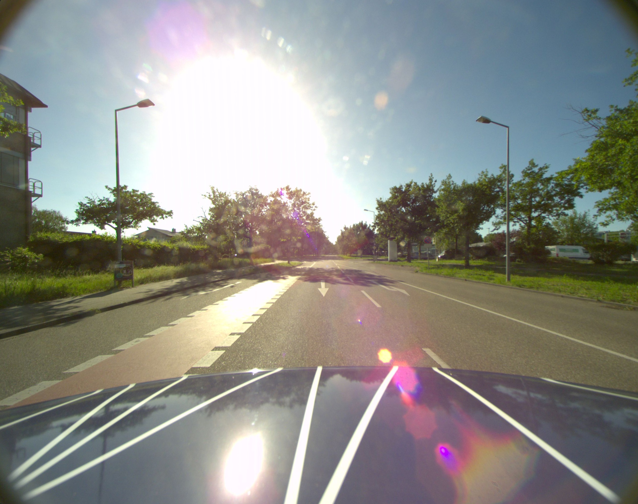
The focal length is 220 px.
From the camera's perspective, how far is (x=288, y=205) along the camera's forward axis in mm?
30080

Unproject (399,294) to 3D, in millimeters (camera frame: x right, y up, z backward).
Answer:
(3254, -1663, -9205)

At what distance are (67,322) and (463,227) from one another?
22168 millimetres

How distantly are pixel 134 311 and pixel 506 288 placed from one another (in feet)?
51.2

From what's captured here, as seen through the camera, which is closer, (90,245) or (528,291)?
(528,291)

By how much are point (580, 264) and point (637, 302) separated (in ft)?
54.7

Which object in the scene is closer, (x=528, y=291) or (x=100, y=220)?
(x=528, y=291)

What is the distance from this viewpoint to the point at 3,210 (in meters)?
14.2

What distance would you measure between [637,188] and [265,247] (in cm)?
5522

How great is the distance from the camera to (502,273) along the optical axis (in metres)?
15.4

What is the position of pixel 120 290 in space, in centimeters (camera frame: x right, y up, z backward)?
(-913, -162, -1023)

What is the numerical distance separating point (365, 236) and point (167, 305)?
186 feet

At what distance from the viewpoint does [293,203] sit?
32.1 metres

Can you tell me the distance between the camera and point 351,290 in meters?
10.3

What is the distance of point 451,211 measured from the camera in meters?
17.7

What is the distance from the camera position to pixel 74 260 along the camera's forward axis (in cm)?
1497

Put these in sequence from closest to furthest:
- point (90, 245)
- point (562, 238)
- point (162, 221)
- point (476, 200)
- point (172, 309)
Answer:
point (172, 309), point (162, 221), point (90, 245), point (476, 200), point (562, 238)

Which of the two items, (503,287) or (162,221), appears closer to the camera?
(503,287)

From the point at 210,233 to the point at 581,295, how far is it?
26.3m

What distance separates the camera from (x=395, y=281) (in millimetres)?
13581

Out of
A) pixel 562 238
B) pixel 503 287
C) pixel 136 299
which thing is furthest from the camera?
pixel 562 238

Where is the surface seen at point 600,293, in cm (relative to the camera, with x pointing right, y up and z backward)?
(1040, -144, -830)

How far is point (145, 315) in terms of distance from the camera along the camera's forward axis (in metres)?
6.74
